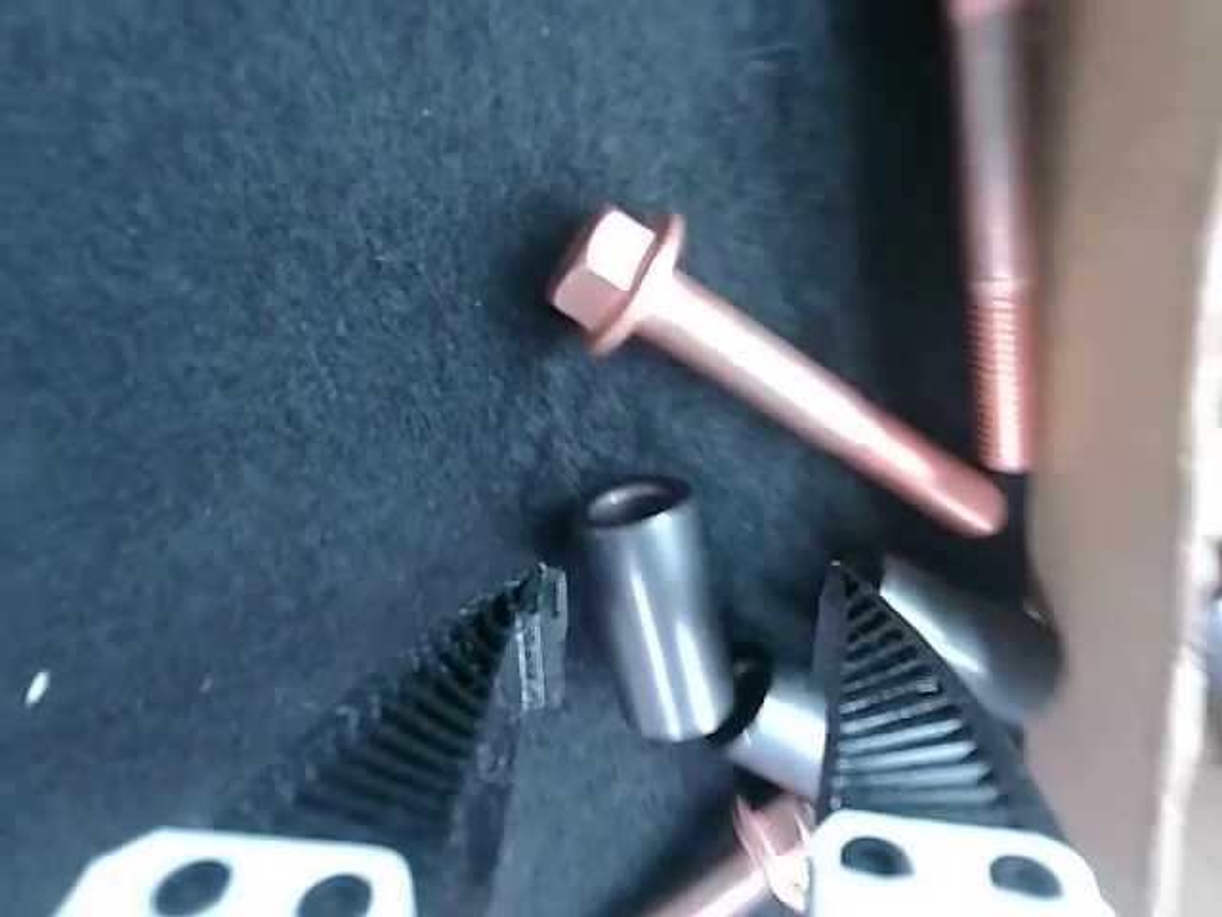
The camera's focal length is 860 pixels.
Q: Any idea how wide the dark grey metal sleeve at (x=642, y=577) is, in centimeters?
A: About 1.9 cm, judging by the image.
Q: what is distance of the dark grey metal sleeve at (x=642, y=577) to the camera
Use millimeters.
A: About 137 mm from the camera.
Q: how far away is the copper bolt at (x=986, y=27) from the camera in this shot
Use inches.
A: That's 4.9 in.
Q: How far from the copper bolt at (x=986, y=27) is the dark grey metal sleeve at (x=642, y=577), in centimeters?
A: That's roughly 9.5 cm.
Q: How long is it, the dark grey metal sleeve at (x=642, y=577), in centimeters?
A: Looks like 4.4 cm.
